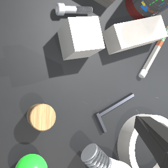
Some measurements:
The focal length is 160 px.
Operator: Tell me if the hex key at [109, 109] is beyond 7 in from the camera.
[A] No
[B] Yes
Robot: B
Operator: Need depth of the cylinder at [41, 116] from the camera.
[A] 6.7 in
[B] 9.7 in
Robot: A
Operator: Range to the bolt at [72, 9]?
[A] 5.2 in
[B] 8.7 in
Robot: B
Operator: Estimate depth: point [95, 82].
[A] 9.4 in
[B] 4.8 in
[C] 6.7 in
Robot: A
Operator: Which is the closer of the two, the cube at [80, 37] or the block at [134, 34]?
[A] the block
[B] the cube
Robot: B
Operator: Is distance camera to point [68, 61] smaller than 20 in?
[A] Yes
[B] No
Robot: A
